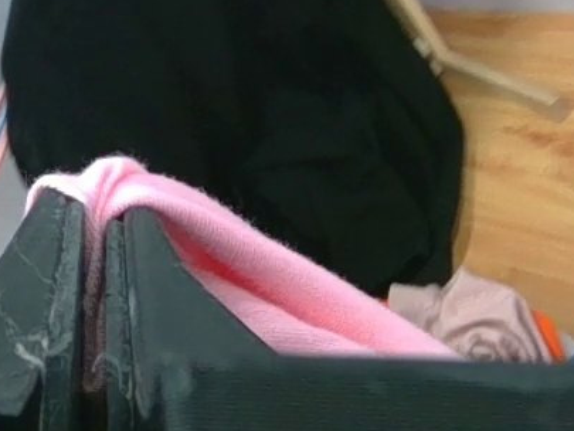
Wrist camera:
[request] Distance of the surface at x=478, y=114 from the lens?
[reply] 33.1 in
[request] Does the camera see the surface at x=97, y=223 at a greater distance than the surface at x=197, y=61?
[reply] no
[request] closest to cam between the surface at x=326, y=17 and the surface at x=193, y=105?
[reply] the surface at x=193, y=105
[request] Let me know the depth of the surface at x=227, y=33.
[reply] 28.5 in
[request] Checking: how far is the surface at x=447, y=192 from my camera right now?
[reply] 30.7 in
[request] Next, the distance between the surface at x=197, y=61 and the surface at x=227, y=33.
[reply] 1.7 in
